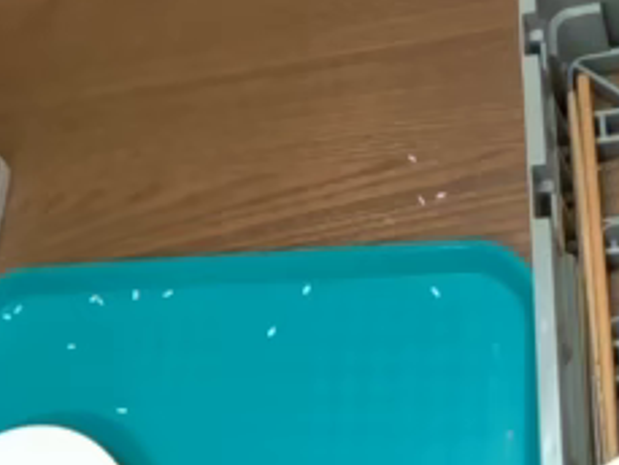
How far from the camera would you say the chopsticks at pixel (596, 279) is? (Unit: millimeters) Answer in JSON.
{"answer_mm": 439}

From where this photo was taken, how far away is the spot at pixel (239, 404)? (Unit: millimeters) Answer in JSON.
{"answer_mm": 538}

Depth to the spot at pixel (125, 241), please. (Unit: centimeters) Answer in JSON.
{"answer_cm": 63.6}

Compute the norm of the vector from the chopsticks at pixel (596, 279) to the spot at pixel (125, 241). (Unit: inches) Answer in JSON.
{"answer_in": 13.3}

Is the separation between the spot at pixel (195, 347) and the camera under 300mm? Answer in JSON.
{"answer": false}

